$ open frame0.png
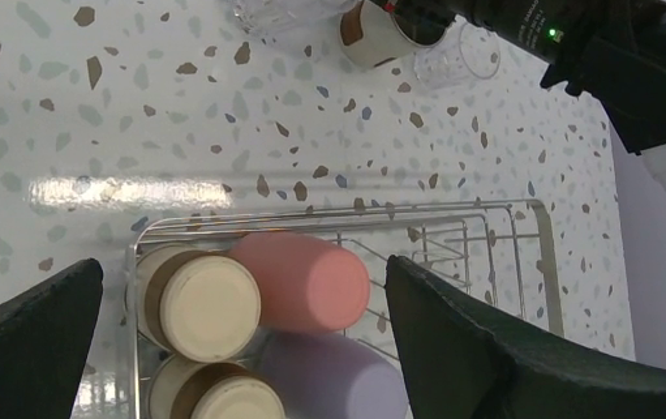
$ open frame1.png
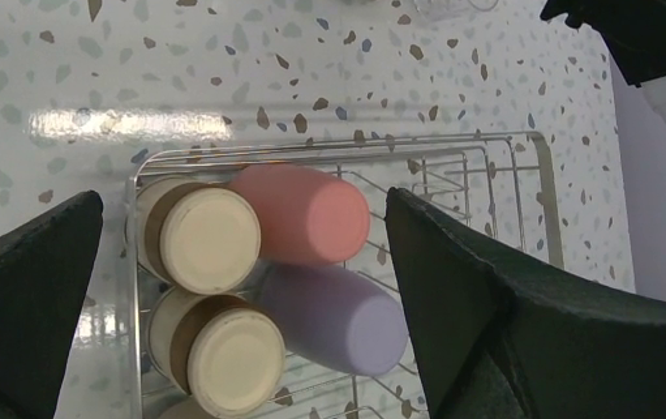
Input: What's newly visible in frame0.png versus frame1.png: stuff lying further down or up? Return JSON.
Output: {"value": "up"}
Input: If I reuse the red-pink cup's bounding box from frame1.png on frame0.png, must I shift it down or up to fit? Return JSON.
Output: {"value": "down"}
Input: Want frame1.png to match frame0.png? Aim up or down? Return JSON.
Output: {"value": "up"}
